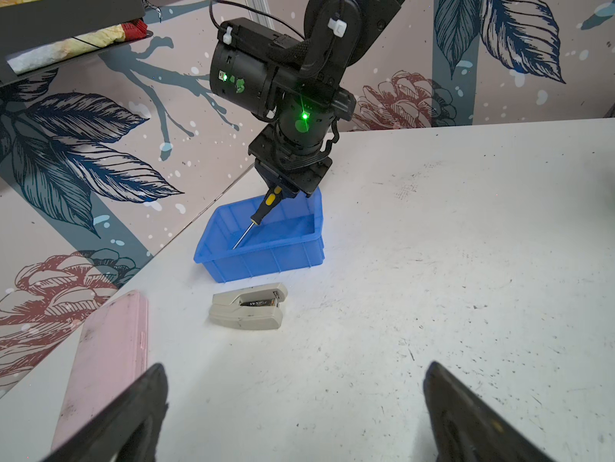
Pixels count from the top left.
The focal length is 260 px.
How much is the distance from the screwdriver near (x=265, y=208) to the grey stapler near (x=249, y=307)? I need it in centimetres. 14.1 centimeters
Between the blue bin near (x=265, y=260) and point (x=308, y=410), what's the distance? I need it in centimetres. 18.4 centimeters
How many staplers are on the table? One.
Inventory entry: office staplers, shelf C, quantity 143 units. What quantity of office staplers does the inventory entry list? The entry lists 143 units.
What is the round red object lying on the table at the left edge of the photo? It's flat, rectangular and pink.
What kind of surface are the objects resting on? A scuffed white tabletop.
